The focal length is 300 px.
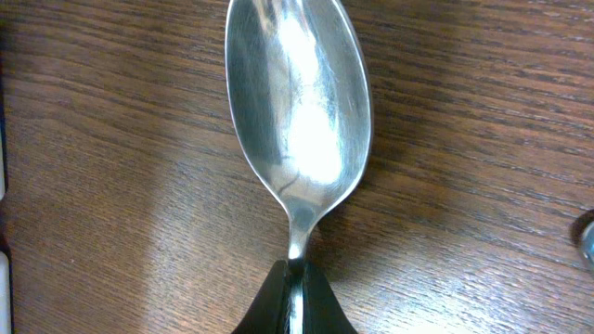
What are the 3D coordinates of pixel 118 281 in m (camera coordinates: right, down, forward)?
(-0.072, 0.047, 0.122)

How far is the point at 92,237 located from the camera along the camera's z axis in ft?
0.401

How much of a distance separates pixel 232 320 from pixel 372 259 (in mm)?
57

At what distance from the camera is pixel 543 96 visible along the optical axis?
74mm

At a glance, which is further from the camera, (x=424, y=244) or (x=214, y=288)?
(x=214, y=288)

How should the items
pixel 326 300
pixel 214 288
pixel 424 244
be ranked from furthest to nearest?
pixel 214 288 → pixel 424 244 → pixel 326 300

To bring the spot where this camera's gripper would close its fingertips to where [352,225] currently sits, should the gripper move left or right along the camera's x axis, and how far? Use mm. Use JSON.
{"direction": "right", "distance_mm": 18}

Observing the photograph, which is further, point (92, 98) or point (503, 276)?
point (92, 98)

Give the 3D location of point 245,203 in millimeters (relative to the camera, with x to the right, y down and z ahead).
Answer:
(-16, 13, 101)

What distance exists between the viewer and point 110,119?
110 millimetres

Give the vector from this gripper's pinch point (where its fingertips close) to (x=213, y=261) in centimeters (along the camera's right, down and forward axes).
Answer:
(-2.9, -0.1, 1.3)

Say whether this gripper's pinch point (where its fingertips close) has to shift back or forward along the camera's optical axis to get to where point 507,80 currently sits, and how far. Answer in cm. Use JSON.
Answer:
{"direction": "back", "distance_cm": 1.9}

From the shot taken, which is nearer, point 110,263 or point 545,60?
point 545,60

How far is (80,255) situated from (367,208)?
120mm

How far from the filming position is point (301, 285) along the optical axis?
0.090 metres

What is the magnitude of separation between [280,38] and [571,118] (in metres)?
0.076

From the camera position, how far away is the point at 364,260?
0.306ft

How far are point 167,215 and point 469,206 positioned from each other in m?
0.099

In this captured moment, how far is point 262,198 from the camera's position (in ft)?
0.325

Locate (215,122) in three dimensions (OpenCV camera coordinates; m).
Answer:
(-0.026, -0.014, 0.099)

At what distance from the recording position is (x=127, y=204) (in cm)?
11.5

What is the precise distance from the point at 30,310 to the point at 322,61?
0.173m

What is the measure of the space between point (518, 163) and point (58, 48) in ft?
0.514

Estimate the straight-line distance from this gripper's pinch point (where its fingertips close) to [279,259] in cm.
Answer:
0.9

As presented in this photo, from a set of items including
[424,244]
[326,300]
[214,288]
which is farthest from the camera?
[214,288]

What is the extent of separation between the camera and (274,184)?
0.091 metres

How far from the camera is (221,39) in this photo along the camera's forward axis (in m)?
0.094
